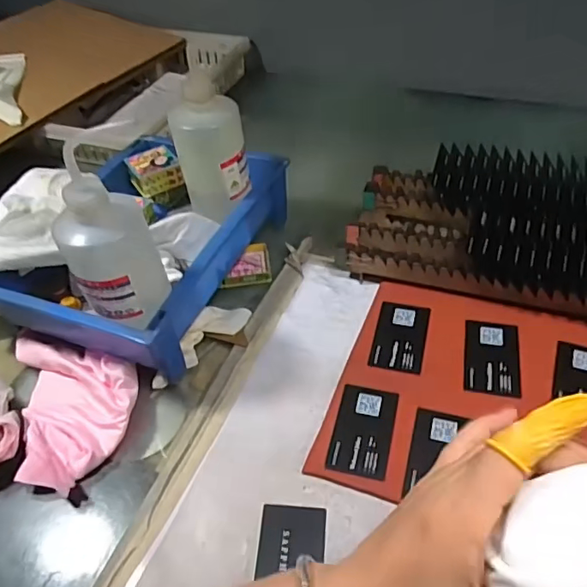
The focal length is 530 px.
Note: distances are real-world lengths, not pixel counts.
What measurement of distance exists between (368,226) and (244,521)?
343mm

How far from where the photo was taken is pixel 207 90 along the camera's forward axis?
0.535 m

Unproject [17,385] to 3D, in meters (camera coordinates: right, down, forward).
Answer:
(-0.279, 0.093, 0.528)

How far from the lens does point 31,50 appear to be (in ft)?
3.031

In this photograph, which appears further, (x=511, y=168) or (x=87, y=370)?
(x=511, y=168)

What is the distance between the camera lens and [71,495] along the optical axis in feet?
1.410

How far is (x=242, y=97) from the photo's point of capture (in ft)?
3.415

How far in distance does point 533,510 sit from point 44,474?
0.390 meters

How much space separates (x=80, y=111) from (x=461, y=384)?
2.570 feet

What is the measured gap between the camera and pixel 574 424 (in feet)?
0.667

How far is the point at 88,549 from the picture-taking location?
1.364 ft

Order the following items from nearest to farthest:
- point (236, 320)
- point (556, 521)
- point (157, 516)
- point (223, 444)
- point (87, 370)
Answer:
point (556, 521)
point (157, 516)
point (223, 444)
point (87, 370)
point (236, 320)

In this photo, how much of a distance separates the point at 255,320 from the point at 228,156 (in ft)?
0.567

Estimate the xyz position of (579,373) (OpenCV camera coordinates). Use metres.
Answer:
(0.262, 0.073, 0.479)

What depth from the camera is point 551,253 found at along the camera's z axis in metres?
0.487

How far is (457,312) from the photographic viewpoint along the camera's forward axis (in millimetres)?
538

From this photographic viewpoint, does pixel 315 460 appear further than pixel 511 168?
No

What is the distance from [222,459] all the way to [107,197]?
23.7 centimetres

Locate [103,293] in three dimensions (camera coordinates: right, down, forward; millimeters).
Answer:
(-157, 0, 435)

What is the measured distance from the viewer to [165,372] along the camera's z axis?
499 millimetres

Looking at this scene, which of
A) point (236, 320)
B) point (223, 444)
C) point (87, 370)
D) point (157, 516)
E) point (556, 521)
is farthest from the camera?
point (236, 320)

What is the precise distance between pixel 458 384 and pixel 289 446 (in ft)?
0.544

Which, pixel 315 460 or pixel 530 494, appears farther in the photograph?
pixel 315 460
